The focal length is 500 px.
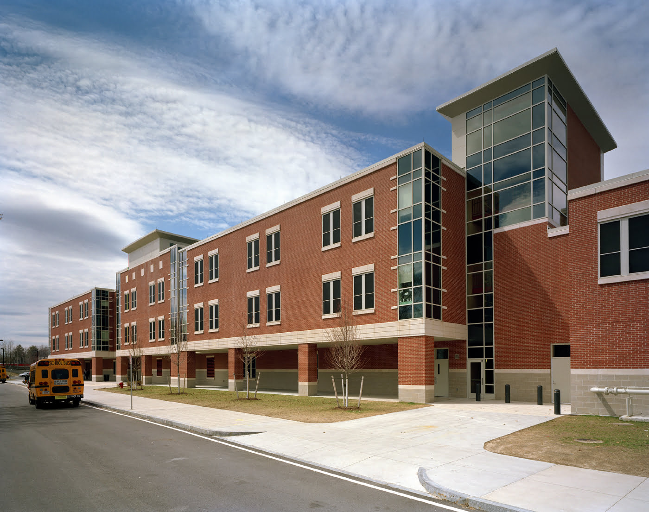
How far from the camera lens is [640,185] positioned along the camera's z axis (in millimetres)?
17641

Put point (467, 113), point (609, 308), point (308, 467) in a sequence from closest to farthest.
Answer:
point (308, 467)
point (609, 308)
point (467, 113)

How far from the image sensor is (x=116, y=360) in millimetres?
68875

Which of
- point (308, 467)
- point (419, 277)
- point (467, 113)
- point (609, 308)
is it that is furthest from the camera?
point (467, 113)

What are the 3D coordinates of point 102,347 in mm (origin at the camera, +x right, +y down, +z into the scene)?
(-32573, 13450, 73438)

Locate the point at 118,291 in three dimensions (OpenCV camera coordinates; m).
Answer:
(-27.90, 4.84, 68.00)

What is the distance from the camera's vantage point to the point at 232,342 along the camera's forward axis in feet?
135

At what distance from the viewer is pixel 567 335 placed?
23.7 metres

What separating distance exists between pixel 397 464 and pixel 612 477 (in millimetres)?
4307

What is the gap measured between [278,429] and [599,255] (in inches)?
519

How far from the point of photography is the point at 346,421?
60.2ft

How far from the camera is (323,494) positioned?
9.18 meters

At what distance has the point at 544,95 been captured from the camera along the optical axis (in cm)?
2644

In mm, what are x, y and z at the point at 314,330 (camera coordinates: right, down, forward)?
(-666, 4766, 32000)

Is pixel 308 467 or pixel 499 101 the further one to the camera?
pixel 499 101

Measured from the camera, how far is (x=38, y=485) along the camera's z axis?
32.7 feet

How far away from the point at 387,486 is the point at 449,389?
19.1 m

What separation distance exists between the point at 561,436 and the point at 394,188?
1613 centimetres

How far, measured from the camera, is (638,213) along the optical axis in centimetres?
1755

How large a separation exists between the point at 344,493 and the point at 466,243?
2134cm

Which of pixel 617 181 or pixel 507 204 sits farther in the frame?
pixel 507 204

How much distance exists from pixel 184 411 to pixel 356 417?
9.23 metres

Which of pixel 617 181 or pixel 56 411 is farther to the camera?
pixel 56 411
